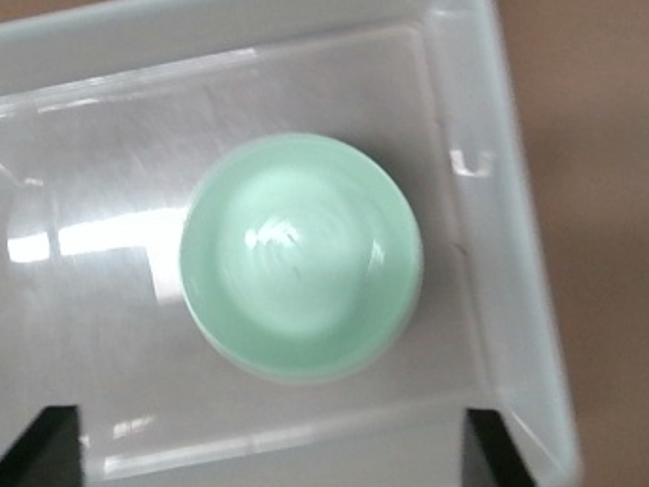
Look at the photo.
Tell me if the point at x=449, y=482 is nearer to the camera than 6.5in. no
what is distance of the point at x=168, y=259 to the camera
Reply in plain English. It's about 16.1in away.
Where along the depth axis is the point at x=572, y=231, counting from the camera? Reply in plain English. 16.0in from the camera.
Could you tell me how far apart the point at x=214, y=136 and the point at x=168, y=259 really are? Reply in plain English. Estimated: 2.9in.
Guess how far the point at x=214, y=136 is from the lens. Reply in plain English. Around 15.9in.
